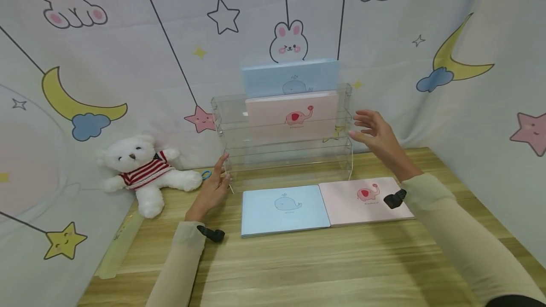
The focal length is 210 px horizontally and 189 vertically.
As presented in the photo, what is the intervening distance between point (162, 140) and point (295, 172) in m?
0.439

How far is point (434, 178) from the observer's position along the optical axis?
38.2cm

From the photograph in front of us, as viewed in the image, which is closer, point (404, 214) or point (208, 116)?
point (404, 214)

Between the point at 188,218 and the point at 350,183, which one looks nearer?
the point at 188,218

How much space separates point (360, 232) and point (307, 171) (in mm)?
252

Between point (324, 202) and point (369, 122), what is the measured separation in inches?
10.36

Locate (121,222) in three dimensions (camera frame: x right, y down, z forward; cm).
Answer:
(-43.4, 21.5, 58.6)

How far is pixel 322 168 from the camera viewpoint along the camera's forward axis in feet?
2.263

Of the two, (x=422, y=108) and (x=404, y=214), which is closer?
(x=404, y=214)

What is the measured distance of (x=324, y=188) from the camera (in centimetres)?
61.4

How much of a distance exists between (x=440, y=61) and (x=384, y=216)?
0.457 meters

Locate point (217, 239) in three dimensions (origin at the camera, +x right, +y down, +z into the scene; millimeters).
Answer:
(-144, 235, 510)

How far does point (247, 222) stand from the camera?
1.778 ft

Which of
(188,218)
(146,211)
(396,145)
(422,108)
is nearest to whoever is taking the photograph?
(396,145)

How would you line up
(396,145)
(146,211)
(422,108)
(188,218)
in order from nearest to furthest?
(396,145), (188,218), (146,211), (422,108)

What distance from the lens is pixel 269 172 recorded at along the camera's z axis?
2.295ft

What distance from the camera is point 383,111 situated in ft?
2.043

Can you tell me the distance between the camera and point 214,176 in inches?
22.15

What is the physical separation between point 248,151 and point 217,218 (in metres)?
0.246

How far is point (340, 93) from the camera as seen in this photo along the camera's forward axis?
55.6 centimetres

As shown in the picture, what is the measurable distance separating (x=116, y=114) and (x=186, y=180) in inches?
10.98

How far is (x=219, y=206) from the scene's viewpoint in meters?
0.611

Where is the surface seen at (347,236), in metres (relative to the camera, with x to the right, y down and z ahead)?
(0.174, 0.227, 0.512)
